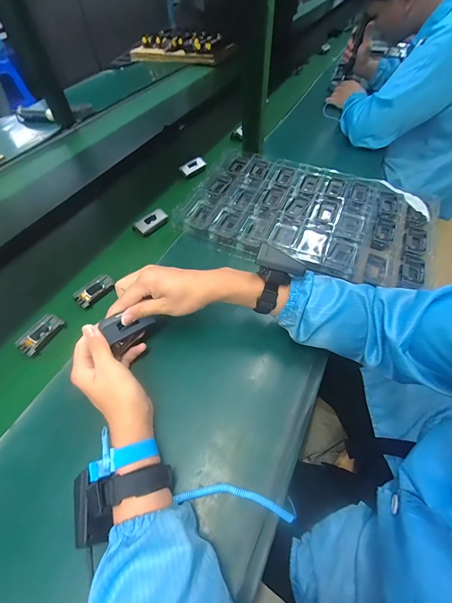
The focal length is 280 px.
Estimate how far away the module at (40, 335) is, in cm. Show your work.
Edge pixels: (21, 352), (57, 317)
True span ≈ 8.3 cm
Apparent span = √((57 − 21)² + (352 − 317)²) = 50 px
Distance = focal length × true span ÷ apparent span = 280 × 8.3 ÷ 50 = 46.5 cm
